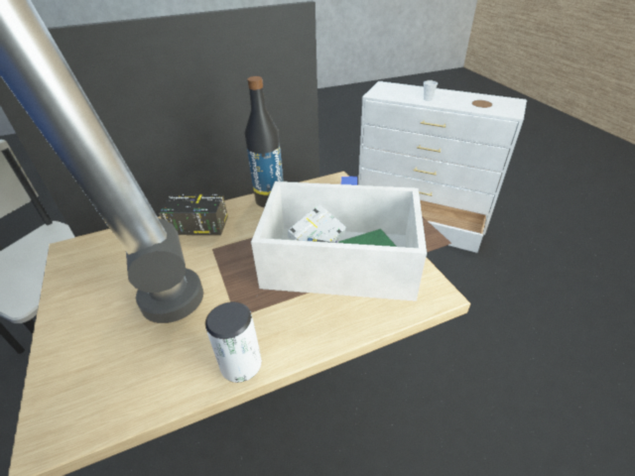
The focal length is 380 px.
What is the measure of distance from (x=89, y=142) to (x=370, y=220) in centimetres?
54.7

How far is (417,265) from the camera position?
65.7 cm

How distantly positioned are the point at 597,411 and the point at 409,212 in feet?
4.260

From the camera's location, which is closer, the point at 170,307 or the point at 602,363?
the point at 170,307

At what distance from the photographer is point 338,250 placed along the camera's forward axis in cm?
65.8

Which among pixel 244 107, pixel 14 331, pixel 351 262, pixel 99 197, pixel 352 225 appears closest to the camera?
pixel 99 197

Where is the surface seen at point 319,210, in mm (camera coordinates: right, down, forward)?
(5, -53, 749)

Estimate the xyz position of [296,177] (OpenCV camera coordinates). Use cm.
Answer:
(-7.1, -20.4, 128.1)

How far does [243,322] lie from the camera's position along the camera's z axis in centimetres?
53.6

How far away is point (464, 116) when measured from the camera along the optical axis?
1.908 m

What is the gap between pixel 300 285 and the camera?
0.728 meters

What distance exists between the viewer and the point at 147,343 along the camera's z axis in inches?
25.93

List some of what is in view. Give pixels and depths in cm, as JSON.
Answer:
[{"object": "box", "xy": [195, 214], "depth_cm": 84.1}, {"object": "can", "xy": [233, 341], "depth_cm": 52.8}, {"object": "bottle", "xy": [262, 145], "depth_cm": 84.7}]

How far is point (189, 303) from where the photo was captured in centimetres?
68.6

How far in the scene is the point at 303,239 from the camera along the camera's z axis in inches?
28.20

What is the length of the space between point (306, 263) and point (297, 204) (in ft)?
0.639

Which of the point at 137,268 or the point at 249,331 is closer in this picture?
the point at 249,331

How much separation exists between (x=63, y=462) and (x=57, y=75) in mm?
496
